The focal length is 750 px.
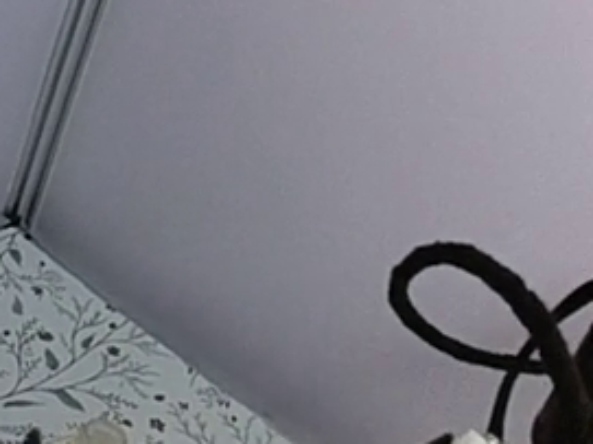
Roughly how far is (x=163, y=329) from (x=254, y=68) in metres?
0.34

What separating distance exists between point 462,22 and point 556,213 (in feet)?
0.65

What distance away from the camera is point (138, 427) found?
69.8 cm

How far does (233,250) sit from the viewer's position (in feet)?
2.72

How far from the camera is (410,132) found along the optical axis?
71.8 centimetres

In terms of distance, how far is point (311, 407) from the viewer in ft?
2.74

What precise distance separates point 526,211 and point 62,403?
18.63 inches

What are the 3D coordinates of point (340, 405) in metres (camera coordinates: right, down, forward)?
(0.052, 0.204, 0.821)

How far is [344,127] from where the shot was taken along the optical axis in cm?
74.2

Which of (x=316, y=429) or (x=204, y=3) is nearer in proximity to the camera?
(x=204, y=3)

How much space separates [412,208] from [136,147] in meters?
0.33

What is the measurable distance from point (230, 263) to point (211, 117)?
0.541ft

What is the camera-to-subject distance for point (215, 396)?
30.96 inches

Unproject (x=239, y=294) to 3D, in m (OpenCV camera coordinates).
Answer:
(-0.063, 0.081, 0.839)

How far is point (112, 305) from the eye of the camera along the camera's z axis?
917 millimetres

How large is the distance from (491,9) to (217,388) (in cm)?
52.6

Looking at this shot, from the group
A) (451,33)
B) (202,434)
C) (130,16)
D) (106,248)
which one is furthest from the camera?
(106,248)

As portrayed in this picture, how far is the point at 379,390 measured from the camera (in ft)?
2.62

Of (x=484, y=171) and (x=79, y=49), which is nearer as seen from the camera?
(x=484, y=171)

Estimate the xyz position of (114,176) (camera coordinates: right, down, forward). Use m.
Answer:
(-0.216, -0.054, 0.869)

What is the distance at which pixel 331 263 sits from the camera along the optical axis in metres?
0.79

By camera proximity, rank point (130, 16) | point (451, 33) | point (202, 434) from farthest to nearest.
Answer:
point (130, 16)
point (202, 434)
point (451, 33)
